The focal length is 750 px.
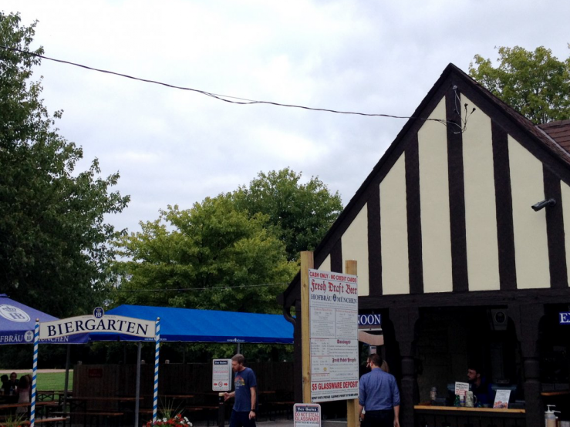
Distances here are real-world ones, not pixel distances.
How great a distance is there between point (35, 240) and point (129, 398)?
16.2 ft

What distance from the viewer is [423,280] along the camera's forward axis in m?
10.8

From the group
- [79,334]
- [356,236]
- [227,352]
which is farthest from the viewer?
[227,352]

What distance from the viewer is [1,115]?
2043cm

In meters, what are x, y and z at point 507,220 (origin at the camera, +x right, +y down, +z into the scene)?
(3.07, 0.09, 10.29)

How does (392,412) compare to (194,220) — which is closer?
(392,412)

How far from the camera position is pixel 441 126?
1112 cm

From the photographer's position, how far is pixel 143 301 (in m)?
34.8

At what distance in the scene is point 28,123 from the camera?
2371 cm

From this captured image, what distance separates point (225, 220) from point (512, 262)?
83.0 feet

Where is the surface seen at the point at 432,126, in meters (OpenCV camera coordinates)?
(2.21, -1.31, 11.19)

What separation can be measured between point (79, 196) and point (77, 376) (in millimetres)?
6046

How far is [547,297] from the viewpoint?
9783mm

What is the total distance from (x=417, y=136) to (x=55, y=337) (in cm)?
806

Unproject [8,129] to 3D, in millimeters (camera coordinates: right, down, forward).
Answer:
(-8090, -2474, 21870)

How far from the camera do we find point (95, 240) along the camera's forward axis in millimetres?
24095

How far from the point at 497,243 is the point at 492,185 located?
0.84 metres

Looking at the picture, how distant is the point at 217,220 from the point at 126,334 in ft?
63.7

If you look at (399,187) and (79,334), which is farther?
(79,334)

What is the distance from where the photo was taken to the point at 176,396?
67.5 feet

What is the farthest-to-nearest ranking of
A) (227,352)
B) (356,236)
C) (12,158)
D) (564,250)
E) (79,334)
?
(227,352) > (12,158) > (79,334) > (356,236) > (564,250)

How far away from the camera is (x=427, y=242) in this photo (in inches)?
430

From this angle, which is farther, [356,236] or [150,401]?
[150,401]
